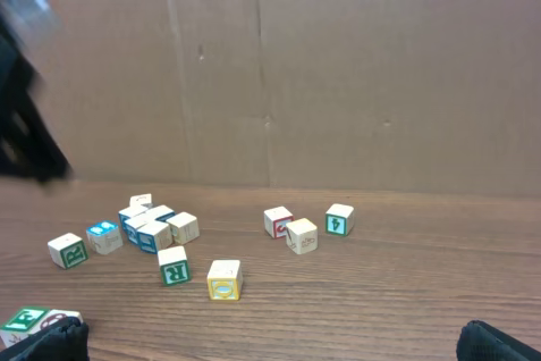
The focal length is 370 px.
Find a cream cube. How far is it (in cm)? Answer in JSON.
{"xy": [302, 232], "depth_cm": 44.6}
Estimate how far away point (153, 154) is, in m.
0.672
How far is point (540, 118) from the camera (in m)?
0.514
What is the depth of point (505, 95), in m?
0.511
